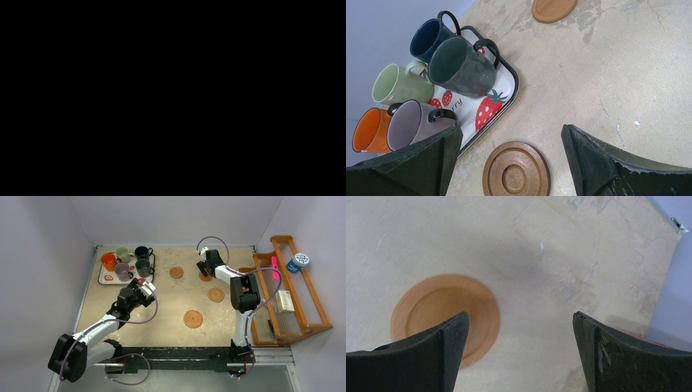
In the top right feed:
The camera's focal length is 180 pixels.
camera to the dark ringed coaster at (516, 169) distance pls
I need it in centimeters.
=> 26.3 cm
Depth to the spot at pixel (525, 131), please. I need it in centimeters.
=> 28.0 cm
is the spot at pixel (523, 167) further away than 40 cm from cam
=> No
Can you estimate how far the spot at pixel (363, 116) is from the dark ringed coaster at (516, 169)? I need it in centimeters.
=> 34.2 cm
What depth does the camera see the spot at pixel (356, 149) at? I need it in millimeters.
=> 334 mm
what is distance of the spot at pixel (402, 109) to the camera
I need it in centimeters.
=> 30.7 cm
